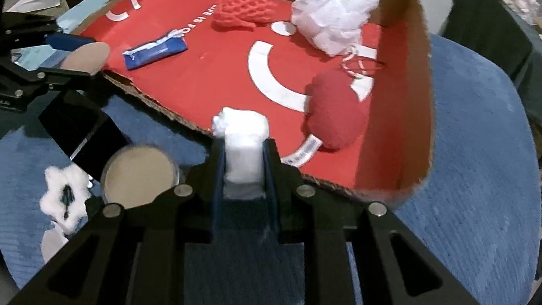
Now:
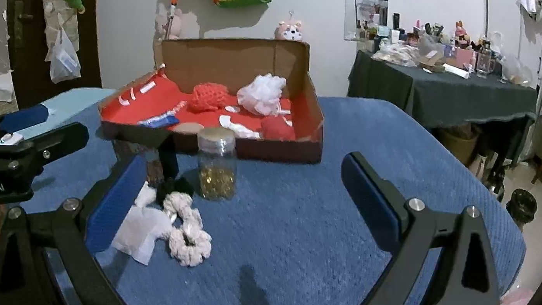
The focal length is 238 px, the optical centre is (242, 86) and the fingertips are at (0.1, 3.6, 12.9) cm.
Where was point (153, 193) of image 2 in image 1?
[83, 206]
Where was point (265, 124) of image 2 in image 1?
[320, 88]
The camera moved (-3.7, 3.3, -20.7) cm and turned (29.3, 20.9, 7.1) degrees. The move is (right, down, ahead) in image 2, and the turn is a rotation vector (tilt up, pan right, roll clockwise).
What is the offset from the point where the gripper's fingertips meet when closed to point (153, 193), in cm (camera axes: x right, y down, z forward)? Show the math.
In image 1: (83, 206)
Lens distortion: too large to triangulate
Estimated depth ~ 23.5 cm
Right of the camera ~ -10.0 cm
Down from the camera ~ 12.1 cm
From the fingertips = (right, down, depth) - fingertips = (-10.0, 12.1, 23.5) - (0.1, 3.6, 12.9) = (-10.1, 8.5, 10.6) cm
Is that point where the fingertips would close? no
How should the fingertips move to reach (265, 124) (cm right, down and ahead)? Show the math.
In image 1: (320, 88)
Lens distortion: small
Corrected for the turn = (320, 88) rotated by (-29.3, -20.9, -7.1) degrees = (241, 214)
Parallax in y = 214 - 124 = 90 px
Pixels from centre = 214 - 86 = 128 px
Depth = (focal length * move down - pixels from centre * move ahead) / parallax = (238 * 3.3 - 128 * (-20.7)) / 90 = (785.4 - (-2649.6)) / 90 = 3435 / 90 = 38.2 cm
Right of the camera = (x - centre x) * depth / focal length = (265 - 242) * 38.2 / 238 = 3.7 cm
Down from the camera = (y - centre y) * depth / focal length = (124 - 86) * 38.2 / 238 = 6.1 cm
From the fingertips = (right, down, depth) - fingertips = (3.7, 6.1, 38.2) - (0.1, 3.6, 12.9) = (3.6, 2.5, 25.3) cm
Is that point where the fingertips would close? no
